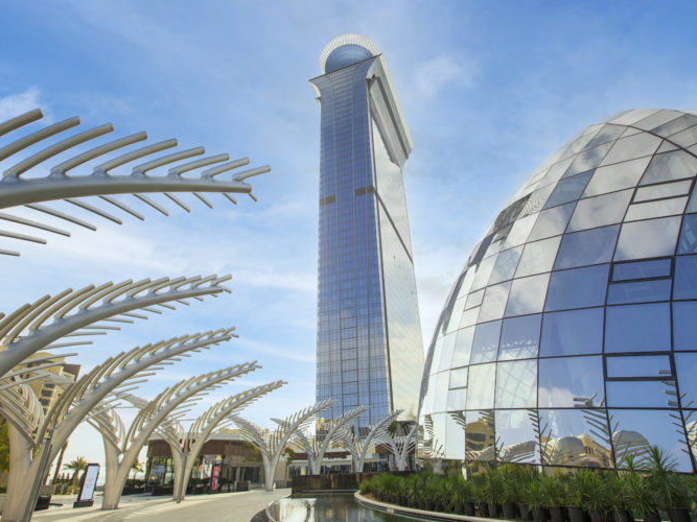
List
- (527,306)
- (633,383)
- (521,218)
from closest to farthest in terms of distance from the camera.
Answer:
(633,383)
(527,306)
(521,218)

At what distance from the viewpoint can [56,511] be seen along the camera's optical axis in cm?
2191

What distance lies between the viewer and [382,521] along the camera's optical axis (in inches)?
486

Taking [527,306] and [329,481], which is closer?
[527,306]

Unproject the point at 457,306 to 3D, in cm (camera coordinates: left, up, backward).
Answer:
(-442, -185, -1711)

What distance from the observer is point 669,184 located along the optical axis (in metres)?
12.9

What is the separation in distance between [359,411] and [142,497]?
20.3 meters

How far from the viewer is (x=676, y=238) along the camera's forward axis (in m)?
11.8

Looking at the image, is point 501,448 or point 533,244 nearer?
point 501,448

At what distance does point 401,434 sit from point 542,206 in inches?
2857

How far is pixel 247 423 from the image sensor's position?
38336 millimetres

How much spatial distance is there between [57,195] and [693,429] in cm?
1416

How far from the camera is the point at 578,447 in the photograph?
35.5 feet

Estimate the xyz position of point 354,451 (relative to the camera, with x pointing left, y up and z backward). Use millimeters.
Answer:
(-724, -20911, -46429)

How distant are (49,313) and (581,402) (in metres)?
14.8

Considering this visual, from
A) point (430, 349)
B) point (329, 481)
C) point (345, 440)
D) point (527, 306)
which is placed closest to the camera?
point (527, 306)

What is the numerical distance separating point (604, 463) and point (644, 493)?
1.93 meters

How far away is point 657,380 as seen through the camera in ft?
34.0

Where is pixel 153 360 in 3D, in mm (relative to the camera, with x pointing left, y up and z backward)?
(8962, -4589, -19645)

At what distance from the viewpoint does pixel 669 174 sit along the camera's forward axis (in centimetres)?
1305

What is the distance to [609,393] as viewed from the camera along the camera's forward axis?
10.8 metres

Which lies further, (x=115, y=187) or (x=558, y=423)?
(x=558, y=423)

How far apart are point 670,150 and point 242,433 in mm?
40483
